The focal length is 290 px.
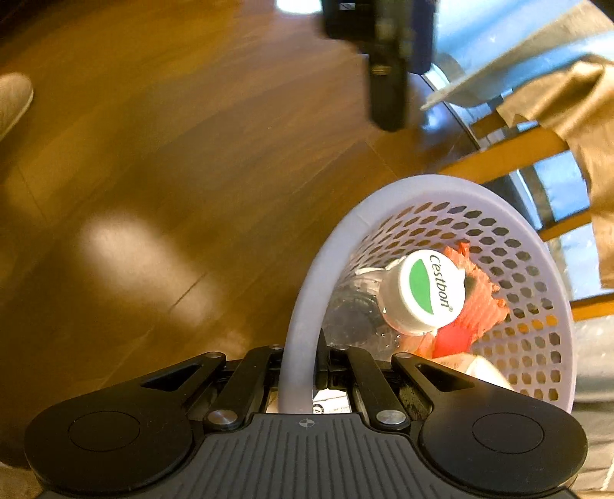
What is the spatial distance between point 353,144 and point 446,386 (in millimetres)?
455

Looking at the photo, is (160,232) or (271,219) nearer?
(160,232)

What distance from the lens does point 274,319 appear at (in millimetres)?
346

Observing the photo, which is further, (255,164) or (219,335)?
(255,164)

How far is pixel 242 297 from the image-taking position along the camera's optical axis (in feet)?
1.098

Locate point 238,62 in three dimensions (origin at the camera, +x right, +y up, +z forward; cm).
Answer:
(-11.8, 35.3, 39.0)

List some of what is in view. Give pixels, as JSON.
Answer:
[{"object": "bottle cap", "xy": [424, 291]}]

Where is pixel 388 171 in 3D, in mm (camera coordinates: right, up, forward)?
(145, 170, 473)

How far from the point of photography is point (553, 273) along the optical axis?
14.3cm

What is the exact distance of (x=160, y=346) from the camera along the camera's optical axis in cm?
28.5

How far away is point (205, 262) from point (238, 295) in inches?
2.18

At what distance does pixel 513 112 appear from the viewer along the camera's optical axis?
0.796 ft

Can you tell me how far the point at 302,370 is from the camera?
89 millimetres

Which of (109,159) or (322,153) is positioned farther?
(322,153)

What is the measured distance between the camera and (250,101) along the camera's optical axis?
0.386m

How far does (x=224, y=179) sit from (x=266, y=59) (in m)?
0.271

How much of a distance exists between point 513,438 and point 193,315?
0.319 metres

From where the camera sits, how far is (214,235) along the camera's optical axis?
0.334 metres
